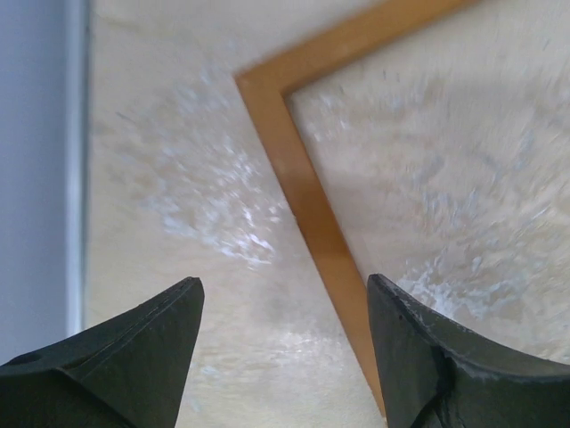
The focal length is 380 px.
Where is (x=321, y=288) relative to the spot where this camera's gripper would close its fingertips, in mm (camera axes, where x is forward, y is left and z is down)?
(77, -21, 17)

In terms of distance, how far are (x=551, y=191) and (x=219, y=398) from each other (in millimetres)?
231

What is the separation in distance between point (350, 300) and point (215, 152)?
11.7cm

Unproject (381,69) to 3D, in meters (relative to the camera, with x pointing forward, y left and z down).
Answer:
(0.205, -0.053, -0.078)

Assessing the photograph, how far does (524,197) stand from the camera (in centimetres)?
19.8

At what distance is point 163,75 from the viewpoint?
9.04 inches

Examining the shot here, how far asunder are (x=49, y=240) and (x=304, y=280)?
0.19 metres

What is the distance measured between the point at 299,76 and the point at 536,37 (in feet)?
0.41

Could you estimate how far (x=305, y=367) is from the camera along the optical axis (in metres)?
0.23

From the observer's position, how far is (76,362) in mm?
68

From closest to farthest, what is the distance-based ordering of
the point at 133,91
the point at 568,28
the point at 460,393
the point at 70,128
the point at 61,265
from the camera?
1. the point at 460,393
2. the point at 568,28
3. the point at 133,91
4. the point at 70,128
5. the point at 61,265

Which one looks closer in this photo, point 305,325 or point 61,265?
point 305,325

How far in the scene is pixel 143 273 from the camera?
246 mm

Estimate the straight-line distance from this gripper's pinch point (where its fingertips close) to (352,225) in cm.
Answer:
8.2

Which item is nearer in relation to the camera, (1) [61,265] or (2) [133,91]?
(2) [133,91]

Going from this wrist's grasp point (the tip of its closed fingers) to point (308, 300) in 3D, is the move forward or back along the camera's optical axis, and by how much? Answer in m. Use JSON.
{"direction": "forward", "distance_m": 0.079}

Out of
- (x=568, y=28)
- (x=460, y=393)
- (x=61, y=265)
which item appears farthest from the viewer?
(x=61, y=265)

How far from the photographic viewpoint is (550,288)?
7.87 inches

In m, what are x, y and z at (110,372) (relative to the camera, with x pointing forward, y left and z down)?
(0.076, 0.034, 0.031)

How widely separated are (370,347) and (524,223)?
0.11 meters

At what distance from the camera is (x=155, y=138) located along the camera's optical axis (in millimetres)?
235

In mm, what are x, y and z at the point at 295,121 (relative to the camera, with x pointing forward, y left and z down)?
(217, -6, -52)

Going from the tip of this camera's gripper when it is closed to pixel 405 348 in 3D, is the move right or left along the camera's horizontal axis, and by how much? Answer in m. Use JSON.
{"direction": "right", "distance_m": 0.030}

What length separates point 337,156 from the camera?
0.21 meters

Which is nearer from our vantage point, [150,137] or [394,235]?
[394,235]

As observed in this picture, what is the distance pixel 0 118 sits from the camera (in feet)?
0.80

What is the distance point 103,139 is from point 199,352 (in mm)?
145
